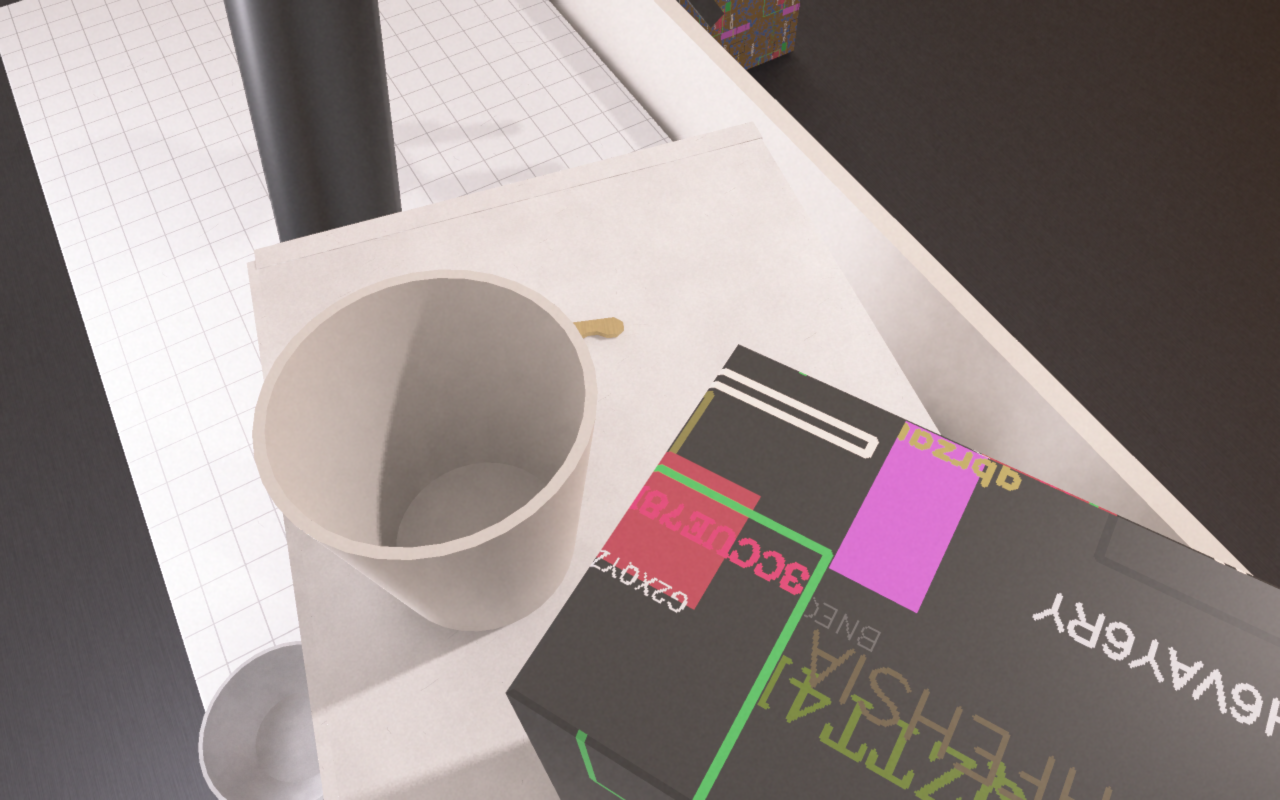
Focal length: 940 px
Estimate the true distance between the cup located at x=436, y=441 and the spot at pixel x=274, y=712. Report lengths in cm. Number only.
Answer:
55.4
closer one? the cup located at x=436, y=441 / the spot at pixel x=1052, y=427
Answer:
cup located at x=436, y=441
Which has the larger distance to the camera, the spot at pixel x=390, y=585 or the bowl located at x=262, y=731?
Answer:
bowl located at x=262, y=731
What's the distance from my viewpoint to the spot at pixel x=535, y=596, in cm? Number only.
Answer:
27.4
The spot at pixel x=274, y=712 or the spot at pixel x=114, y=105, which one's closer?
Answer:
spot at pixel x=274, y=712
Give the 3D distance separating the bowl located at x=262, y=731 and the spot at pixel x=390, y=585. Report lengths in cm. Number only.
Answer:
59.3
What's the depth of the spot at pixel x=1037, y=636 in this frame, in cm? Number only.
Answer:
11.3
